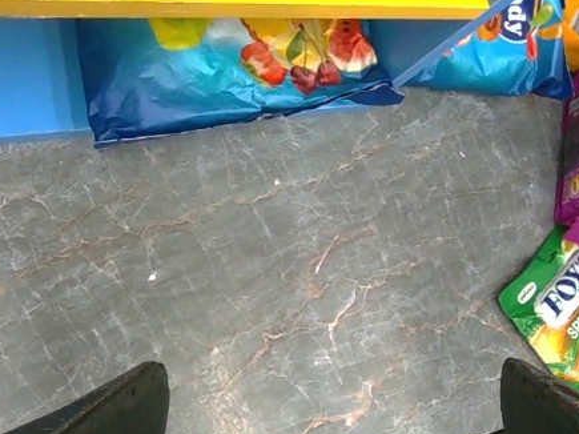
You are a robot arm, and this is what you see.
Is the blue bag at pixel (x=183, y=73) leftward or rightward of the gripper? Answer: Left.
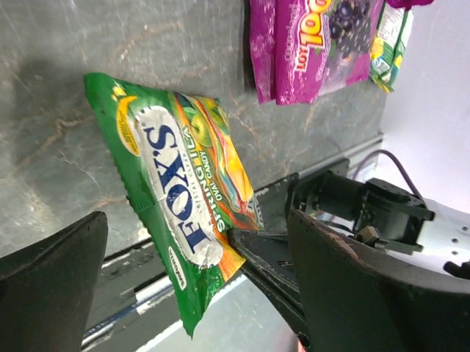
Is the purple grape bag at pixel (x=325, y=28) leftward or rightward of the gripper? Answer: Right.
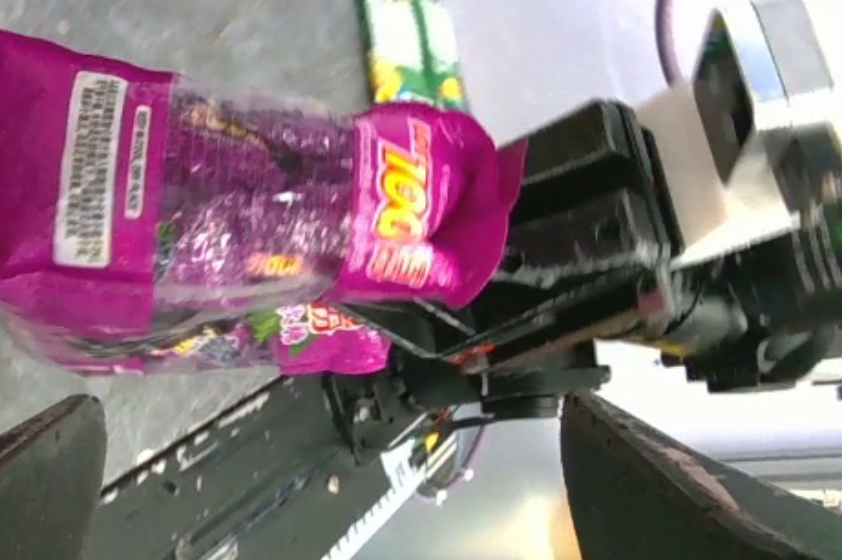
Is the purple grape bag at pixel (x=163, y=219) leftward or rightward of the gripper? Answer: Left.
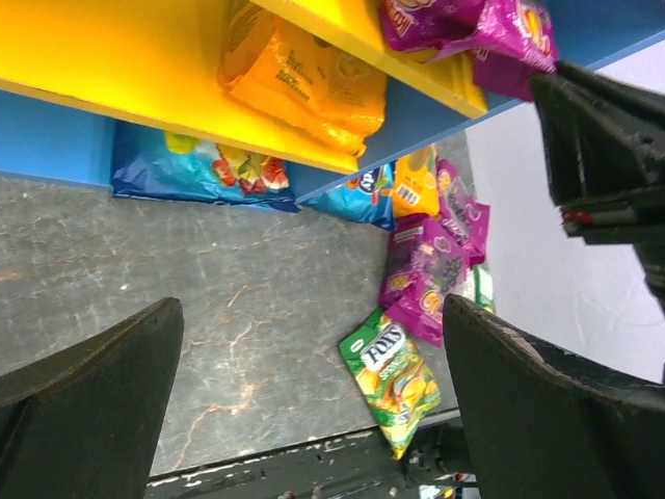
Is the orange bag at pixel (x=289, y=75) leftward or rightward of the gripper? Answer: Left.
